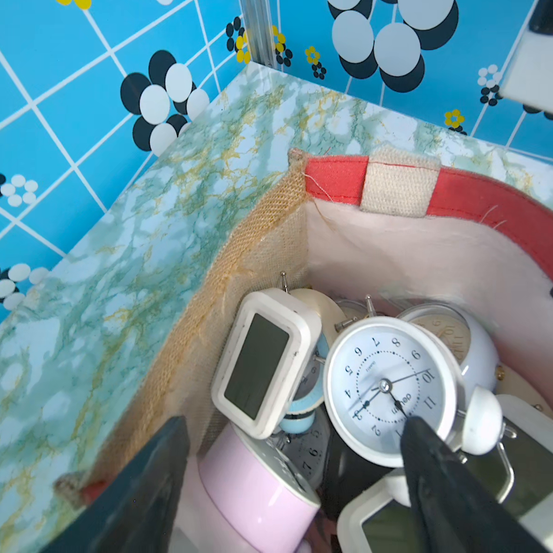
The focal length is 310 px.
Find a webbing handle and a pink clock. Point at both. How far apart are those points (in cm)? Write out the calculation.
Webbing handle: pixel (396, 184), depth: about 18.0 cm
Pink clock: pixel (251, 492), depth: about 19.9 cm
Offset across the image: about 19.9 cm
Depth offset = 19.9 - 18.0 = 1.9 cm
Total distance = sqrt(offset across the image^2 + depth offset^2) = sqrt(19.9^2 + 1.9^2) = 20.0 cm
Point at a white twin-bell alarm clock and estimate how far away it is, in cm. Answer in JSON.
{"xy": [390, 385], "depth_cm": 19.5}
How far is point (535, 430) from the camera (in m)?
0.187
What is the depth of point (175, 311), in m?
0.398
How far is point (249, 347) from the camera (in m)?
0.221
